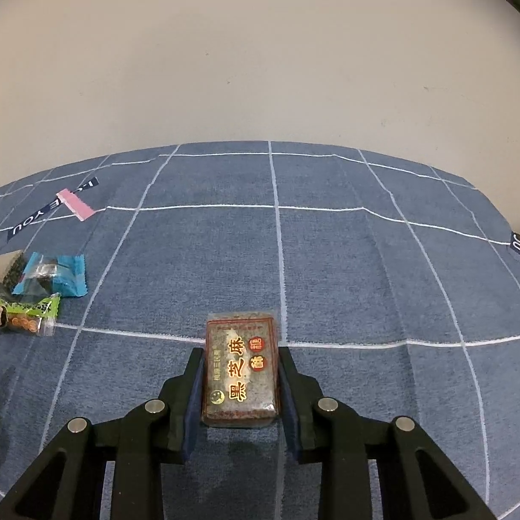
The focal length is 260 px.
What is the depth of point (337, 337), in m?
0.14
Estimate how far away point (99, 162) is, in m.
0.32
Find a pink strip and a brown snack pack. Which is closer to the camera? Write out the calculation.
Pink strip: pixel (83, 212), depth: about 23.1 cm
Brown snack pack: pixel (241, 350), depth: about 10.9 cm
Compare the depths: 10.9 < 23.1
Answer: brown snack pack
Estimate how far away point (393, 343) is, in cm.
13.0
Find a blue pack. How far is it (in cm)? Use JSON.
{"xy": [47, 275], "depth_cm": 14.7}
